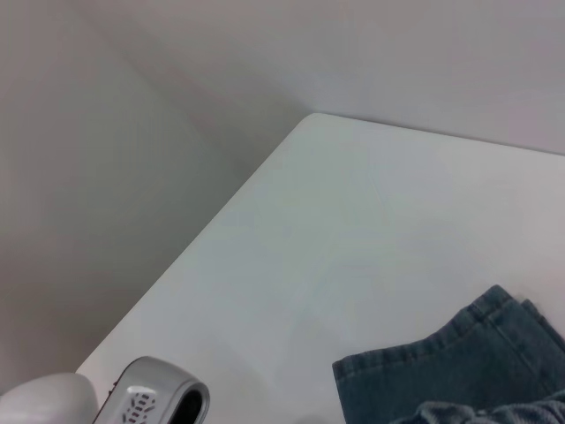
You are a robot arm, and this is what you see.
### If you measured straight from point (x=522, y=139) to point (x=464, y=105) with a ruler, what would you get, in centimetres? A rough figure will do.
7cm

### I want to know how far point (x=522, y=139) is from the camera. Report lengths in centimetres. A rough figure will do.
55cm

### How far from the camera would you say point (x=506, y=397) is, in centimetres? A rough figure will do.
42cm

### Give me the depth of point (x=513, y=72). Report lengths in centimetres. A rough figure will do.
47cm

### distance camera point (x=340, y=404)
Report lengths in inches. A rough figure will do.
20in

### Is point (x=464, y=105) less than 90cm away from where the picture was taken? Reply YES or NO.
YES

